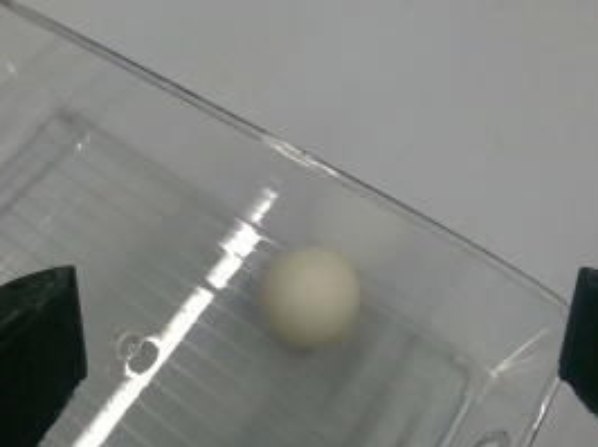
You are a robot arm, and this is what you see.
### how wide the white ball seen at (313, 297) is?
41 mm

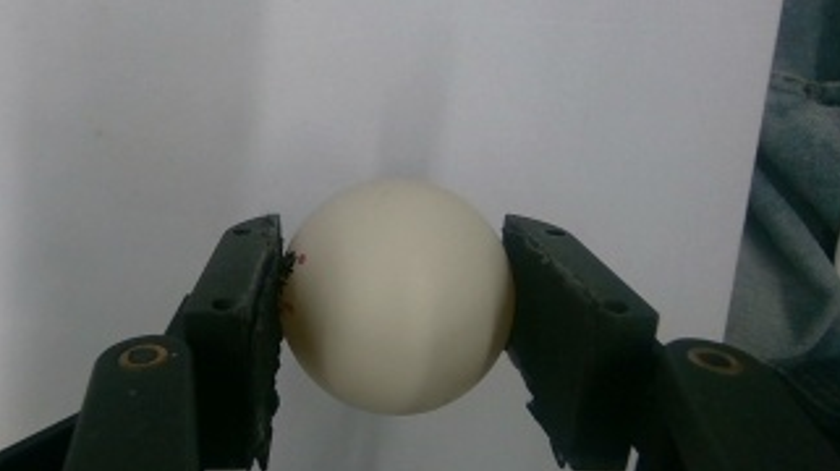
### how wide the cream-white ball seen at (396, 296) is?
35 mm

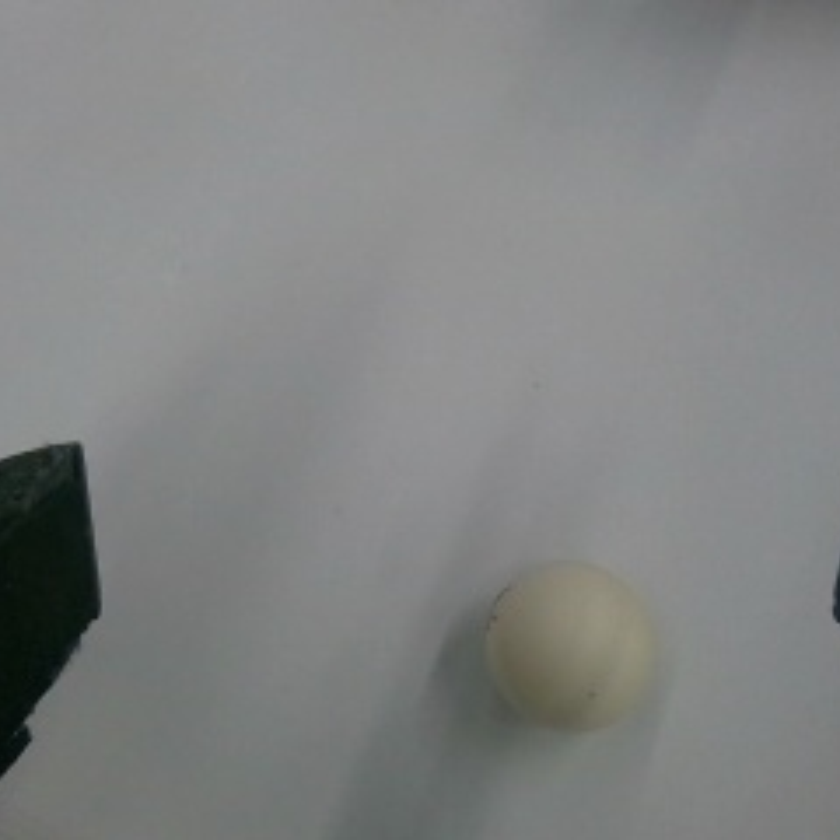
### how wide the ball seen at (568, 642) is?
39 mm

